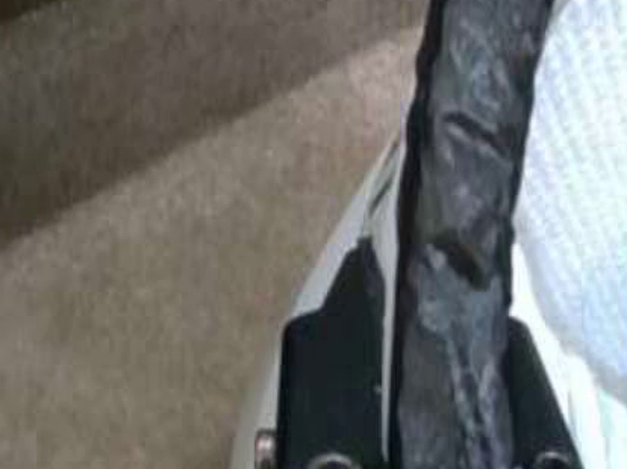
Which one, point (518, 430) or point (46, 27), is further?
point (46, 27)

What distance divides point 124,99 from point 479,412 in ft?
1.448

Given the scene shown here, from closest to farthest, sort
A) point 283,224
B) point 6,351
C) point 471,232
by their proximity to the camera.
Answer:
point 471,232 → point 6,351 → point 283,224

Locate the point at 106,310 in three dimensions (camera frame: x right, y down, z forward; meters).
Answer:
(-0.123, 0.035, 0.443)

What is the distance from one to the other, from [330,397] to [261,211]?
38.3cm

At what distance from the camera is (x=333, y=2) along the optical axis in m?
0.568

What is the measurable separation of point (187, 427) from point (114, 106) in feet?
0.579

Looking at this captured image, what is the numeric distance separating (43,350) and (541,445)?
0.377 meters

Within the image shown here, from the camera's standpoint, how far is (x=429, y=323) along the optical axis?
10.0 cm

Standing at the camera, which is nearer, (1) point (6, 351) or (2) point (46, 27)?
(1) point (6, 351)

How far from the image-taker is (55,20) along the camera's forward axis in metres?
0.520

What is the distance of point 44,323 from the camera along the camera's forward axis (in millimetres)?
434

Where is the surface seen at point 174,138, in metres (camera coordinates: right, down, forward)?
(-0.092, -0.047, 0.498)

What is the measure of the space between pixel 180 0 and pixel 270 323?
0.200 m

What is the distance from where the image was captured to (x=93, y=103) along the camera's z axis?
0.499m

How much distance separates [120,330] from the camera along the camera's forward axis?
1.443ft

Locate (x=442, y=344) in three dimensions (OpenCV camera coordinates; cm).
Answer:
(1.8, 1.1, 9.9)

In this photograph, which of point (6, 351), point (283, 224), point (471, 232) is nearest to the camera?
point (471, 232)

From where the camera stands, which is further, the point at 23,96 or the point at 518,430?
the point at 23,96

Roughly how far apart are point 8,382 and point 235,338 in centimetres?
13.0

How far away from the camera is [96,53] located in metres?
0.515

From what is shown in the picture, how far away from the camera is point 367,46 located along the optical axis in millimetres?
555

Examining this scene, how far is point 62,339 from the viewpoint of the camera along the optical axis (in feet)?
1.417
